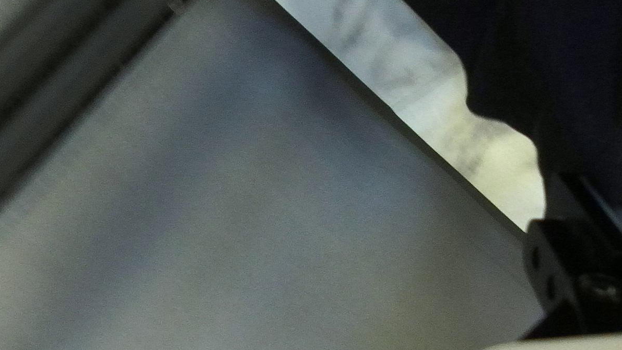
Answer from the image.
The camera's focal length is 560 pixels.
Out of the surface at (413, 202) and the surface at (80, 296), which is closer in? surface at (80, 296)
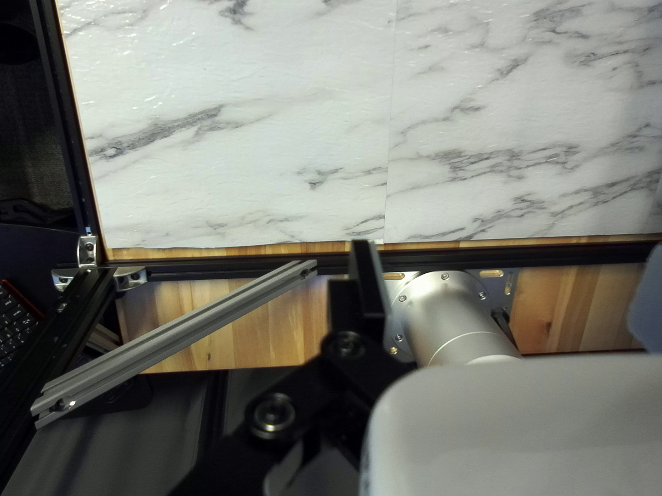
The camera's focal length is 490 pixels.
Out of the surface at (35, 377) and the surface at (171, 380), which is closer in? surface at (35, 377)
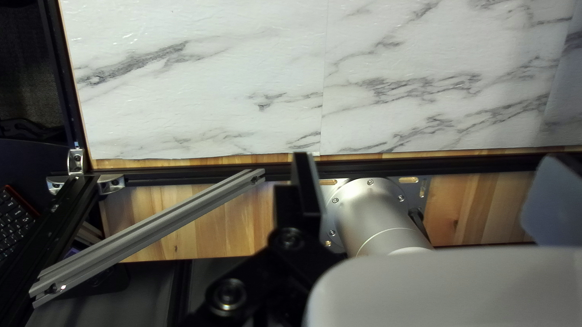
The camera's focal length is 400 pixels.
Out of the surface at (184, 221) and the surface at (30, 248), which is closer in? surface at (30, 248)
